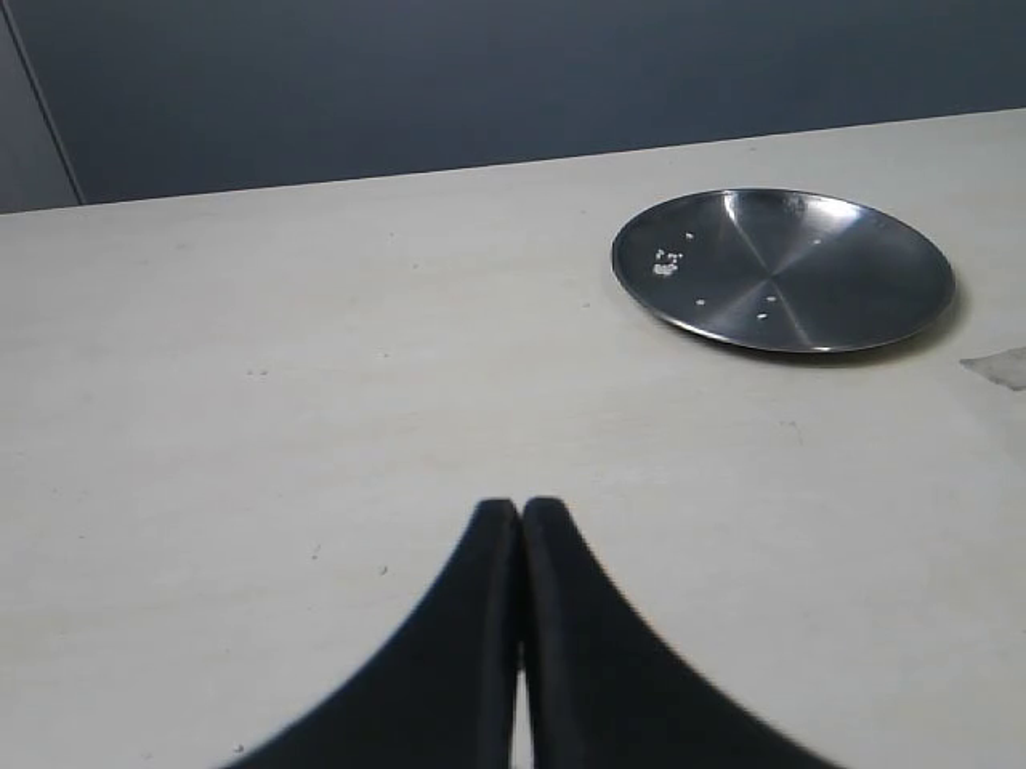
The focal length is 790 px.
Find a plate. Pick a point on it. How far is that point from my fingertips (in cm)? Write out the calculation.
Where the fingertips would meet: at (520, 558), depth ≈ 12.0 cm
Plate: at (784, 269), depth ≈ 49.7 cm
Forward = object depth - fingertip depth = 49.7 - 12.0 = 37.7 cm
Right of the fingertips ≈ 17.1 cm
Down from the fingertips ≈ -8.1 cm
Distance = √(forward² + right² + down²) = √(37.7² + 17.1² + (-8.1)²) = 42.2 cm
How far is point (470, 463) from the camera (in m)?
0.37
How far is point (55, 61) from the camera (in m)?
0.74
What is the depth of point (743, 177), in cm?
62.8
